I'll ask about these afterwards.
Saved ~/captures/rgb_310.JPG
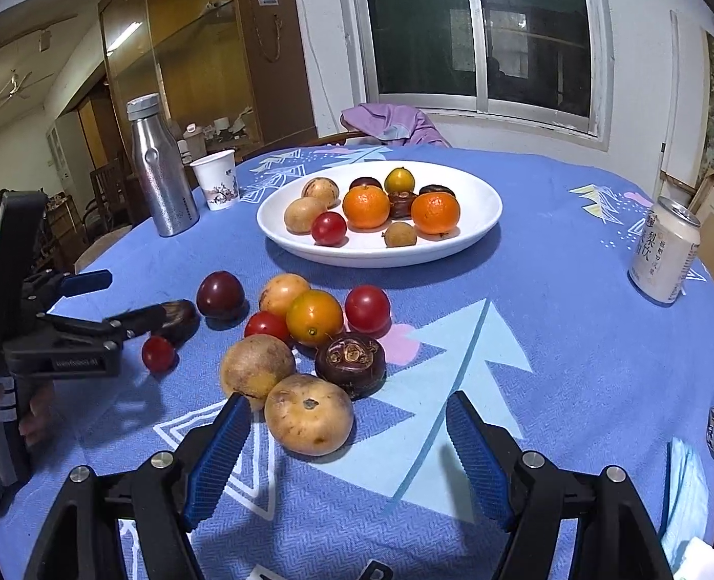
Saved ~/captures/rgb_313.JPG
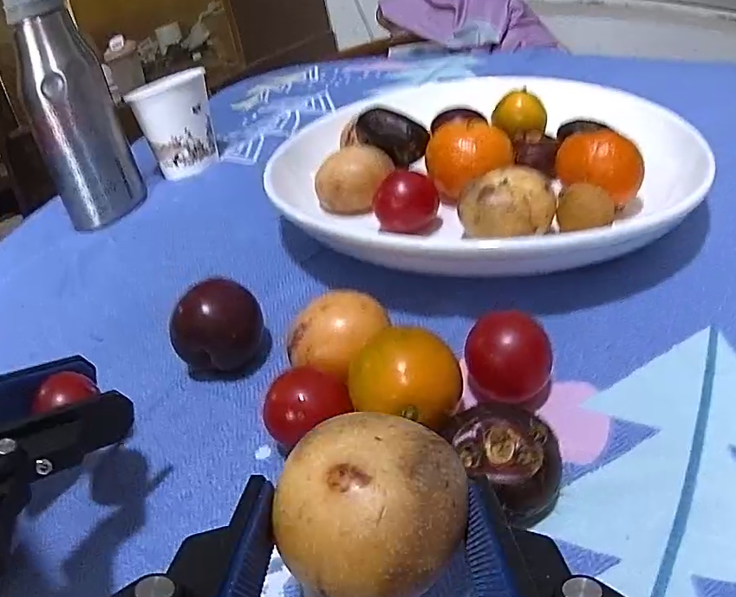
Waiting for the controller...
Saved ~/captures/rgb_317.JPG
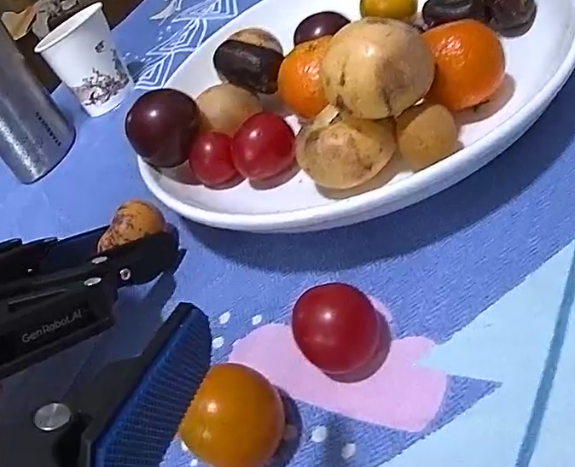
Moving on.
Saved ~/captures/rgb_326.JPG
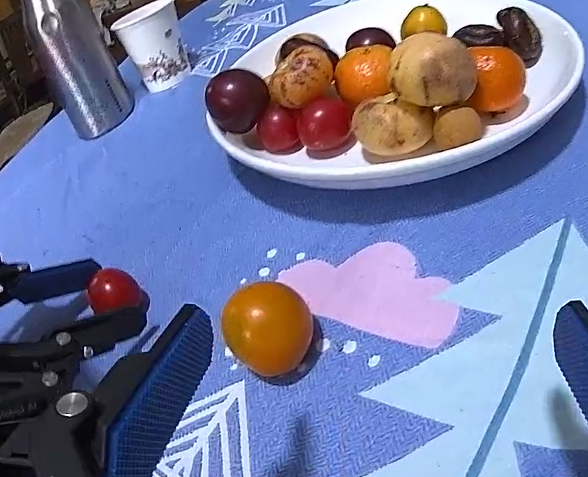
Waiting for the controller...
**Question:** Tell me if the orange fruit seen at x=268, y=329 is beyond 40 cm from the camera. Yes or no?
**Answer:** no

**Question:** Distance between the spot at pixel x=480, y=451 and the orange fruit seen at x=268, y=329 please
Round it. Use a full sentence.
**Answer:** The distance from the spot at pixel x=480, y=451 to the orange fruit seen at x=268, y=329 is 9 cm.

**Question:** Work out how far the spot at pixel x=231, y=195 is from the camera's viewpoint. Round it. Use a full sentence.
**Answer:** The estimated depth of the spot at pixel x=231, y=195 from the camera is 29 cm.

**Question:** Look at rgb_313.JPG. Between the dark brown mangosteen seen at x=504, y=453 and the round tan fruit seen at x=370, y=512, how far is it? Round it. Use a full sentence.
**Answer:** distance from the round tan fruit seen at x=370, y=512 to the dark brown mangosteen seen at x=504, y=453 is roughly 6 cm

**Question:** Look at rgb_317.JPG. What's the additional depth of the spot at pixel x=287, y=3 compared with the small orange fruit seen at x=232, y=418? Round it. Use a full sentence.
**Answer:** Subtracting the depth of the small orange fruit seen at x=232, y=418 from that of the spot at pixel x=287, y=3 gives 20 cm.

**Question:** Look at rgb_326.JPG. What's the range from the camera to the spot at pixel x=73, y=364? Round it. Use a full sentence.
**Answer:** The distance from the camera to the spot at pixel x=73, y=364 is 19 cm.

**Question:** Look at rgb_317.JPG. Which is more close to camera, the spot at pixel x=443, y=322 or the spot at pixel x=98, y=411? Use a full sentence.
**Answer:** Of the two, the spot at pixel x=443, y=322 and the spot at pixel x=98, y=411, the one nearest the camera is the spot at pixel x=98, y=411.

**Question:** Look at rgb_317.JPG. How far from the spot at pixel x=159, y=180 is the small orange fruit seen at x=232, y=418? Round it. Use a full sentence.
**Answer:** The small orange fruit seen at x=232, y=418 and the spot at pixel x=159, y=180 are 14 cm apart.

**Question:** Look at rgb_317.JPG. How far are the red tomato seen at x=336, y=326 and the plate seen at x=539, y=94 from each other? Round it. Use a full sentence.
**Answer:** Between the red tomato seen at x=336, y=326 and the plate seen at x=539, y=94, the distance is 11 cm.

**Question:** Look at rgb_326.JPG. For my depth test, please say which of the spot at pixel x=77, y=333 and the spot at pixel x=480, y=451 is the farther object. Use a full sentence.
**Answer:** Of the spot at pixel x=77, y=333 and the spot at pixel x=480, y=451, the more remote from the camera is the spot at pixel x=77, y=333.

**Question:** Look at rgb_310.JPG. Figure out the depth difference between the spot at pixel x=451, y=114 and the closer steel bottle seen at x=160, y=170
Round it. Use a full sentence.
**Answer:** How much farther the spot at pixel x=451, y=114 is than the steel bottle seen at x=160, y=170 from the camera: 88 cm.

